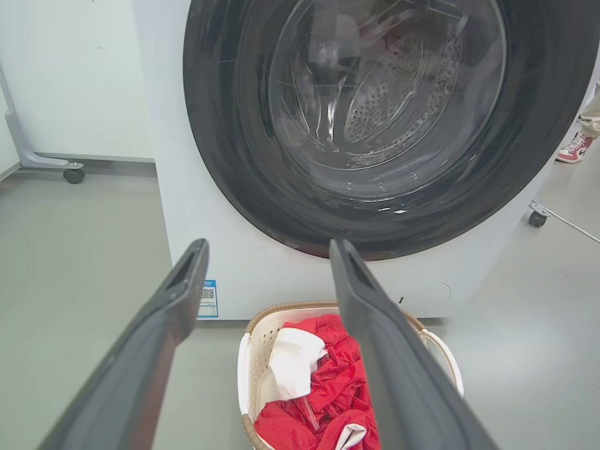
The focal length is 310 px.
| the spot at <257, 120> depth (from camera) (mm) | 400 |
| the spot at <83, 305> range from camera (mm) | 646 |
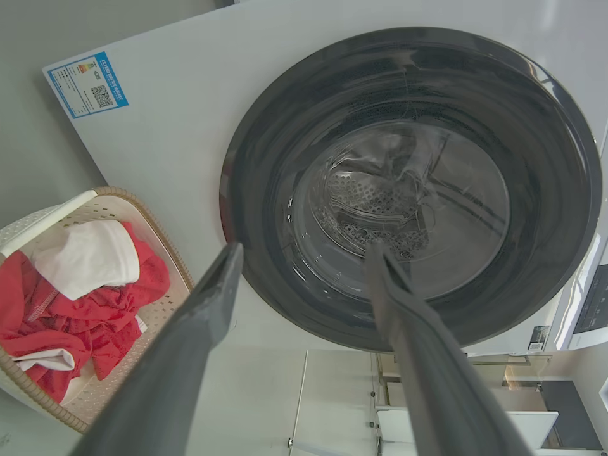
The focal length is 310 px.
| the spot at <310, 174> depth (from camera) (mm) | 438 |
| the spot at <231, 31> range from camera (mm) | 361 |
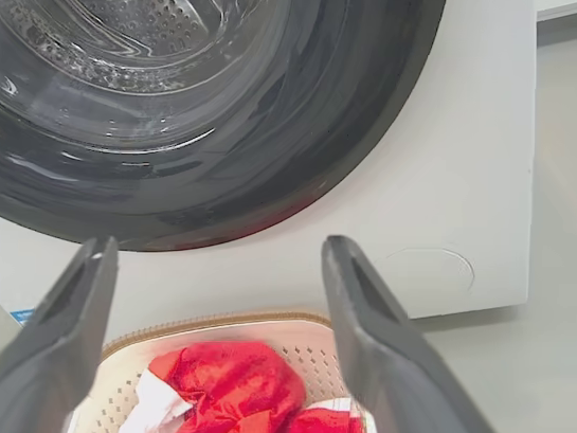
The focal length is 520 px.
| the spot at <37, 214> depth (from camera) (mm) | 487 |
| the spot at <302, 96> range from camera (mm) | 426 |
